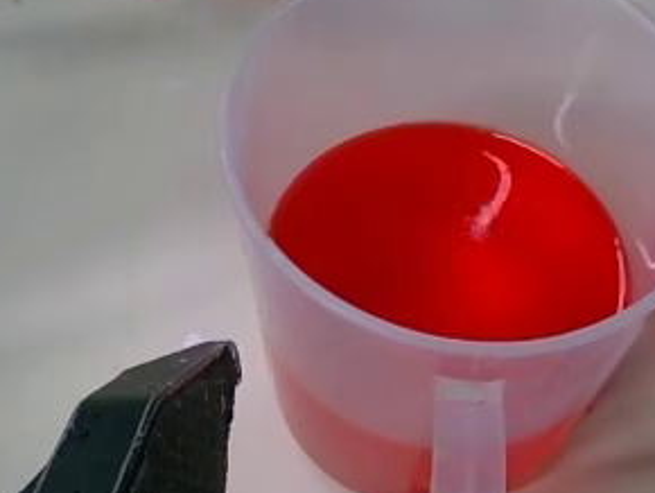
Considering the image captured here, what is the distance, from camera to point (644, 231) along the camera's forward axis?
197 mm

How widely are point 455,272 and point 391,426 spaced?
0.162 feet

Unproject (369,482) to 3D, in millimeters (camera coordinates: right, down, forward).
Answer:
(10, 57, 213)

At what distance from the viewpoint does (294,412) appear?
0.702 feet

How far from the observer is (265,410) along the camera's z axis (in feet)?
0.784

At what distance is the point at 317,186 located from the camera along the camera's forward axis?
0.208 metres

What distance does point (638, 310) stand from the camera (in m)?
0.147

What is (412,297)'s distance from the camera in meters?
0.208

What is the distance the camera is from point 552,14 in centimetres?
19.2

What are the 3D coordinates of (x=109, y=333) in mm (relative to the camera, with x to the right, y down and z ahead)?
(-60, 24, 252)

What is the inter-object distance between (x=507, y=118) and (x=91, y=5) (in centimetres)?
16.4

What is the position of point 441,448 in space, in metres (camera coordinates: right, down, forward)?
(0.019, 0.034, 0.145)

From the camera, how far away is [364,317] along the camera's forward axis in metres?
0.144

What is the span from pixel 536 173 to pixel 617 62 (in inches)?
1.54

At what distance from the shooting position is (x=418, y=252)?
214mm
